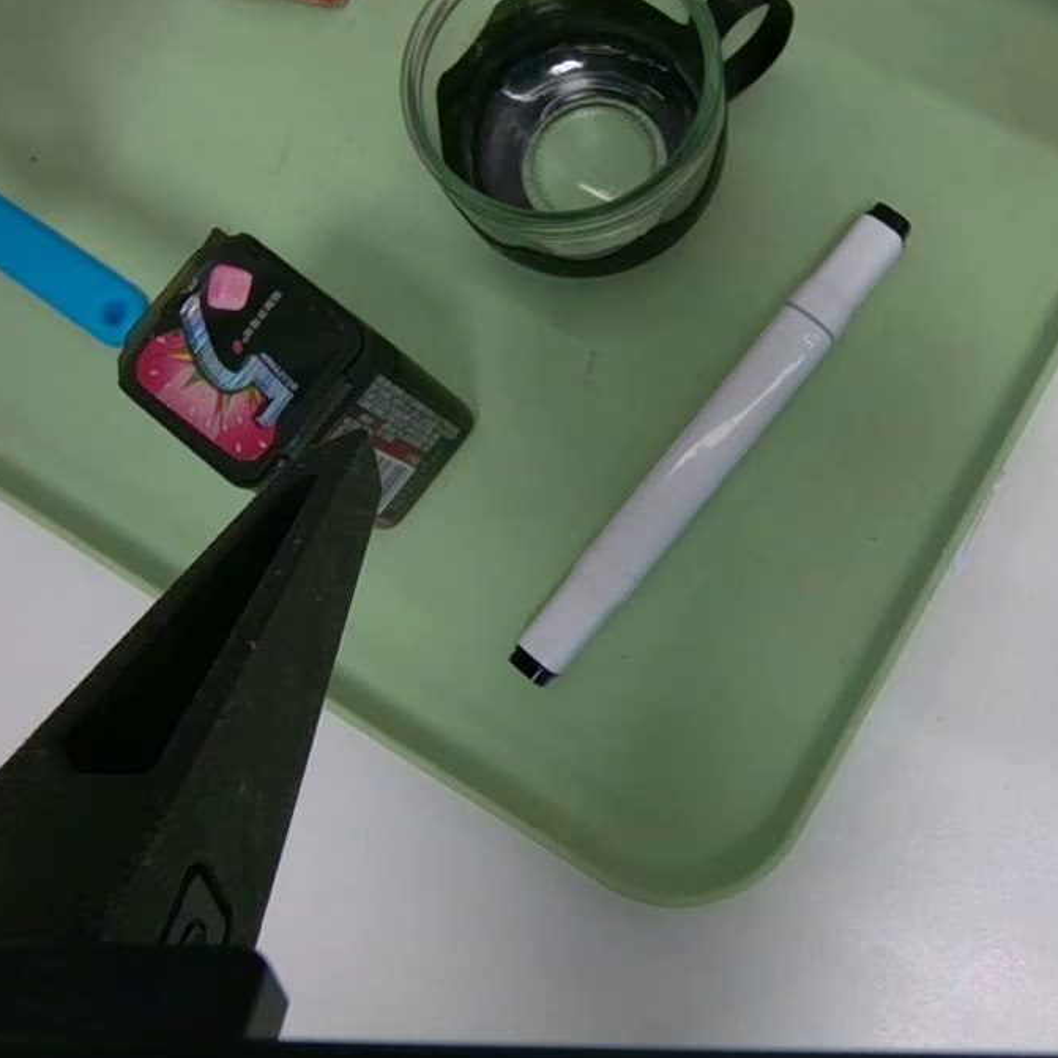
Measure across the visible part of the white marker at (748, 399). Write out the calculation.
Real span: about 15.3 cm
Opposite edges: (526, 676), (898, 214)
Apparent span = sqrt((898 - 526)^2 + (676 - 214)^2) = 593 px
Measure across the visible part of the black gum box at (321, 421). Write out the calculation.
Real span: about 7.9 cm
Opposite edges: (160, 294), (418, 497)
Apparent span = sqrt((418 - 160)^2 + (497 - 294)^2) = 328 px
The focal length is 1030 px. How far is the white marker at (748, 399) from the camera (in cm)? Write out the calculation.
Distance = focal length * real span / apparent span = 1030 * 15.3 / 593 = 26.6 cm
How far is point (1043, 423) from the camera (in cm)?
27.2
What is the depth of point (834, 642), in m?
0.266
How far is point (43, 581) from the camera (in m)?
0.289
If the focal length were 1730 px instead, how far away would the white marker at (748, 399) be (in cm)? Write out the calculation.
Distance = focal length * real span / apparent span = 1730 * 15.3 / 593 = 44.6 cm
